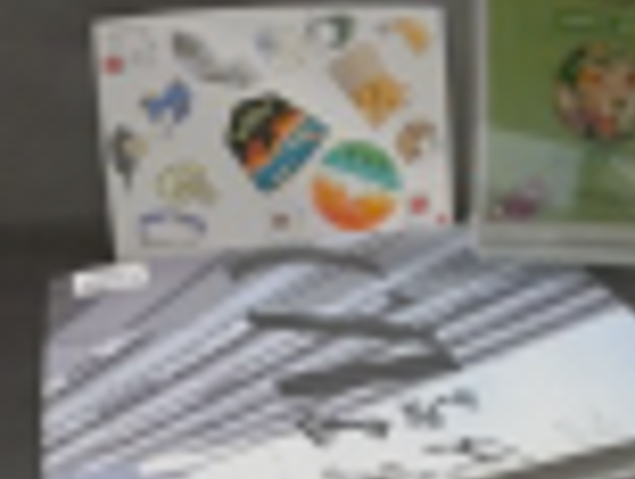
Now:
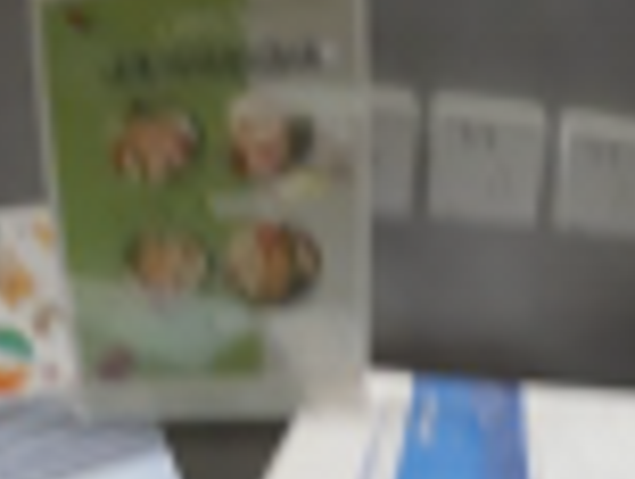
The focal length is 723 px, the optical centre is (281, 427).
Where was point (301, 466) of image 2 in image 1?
out of view
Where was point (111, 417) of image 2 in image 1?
[523, 261]
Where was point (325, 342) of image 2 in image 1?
out of view
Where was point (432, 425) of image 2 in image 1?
out of view
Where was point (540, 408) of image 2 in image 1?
out of view
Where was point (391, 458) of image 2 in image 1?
out of view
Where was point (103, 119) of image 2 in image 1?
out of view
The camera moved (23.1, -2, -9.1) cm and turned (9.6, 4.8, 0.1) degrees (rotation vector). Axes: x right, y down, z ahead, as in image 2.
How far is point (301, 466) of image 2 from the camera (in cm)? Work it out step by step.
Match in image 1: out of view, so can't triangulate
Depth ≈ 44.7 cm
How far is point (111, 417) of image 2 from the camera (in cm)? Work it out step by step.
Match in image 1: (523, 261)
Lens distortion: too large to triangulate
Depth ≈ 51.8 cm
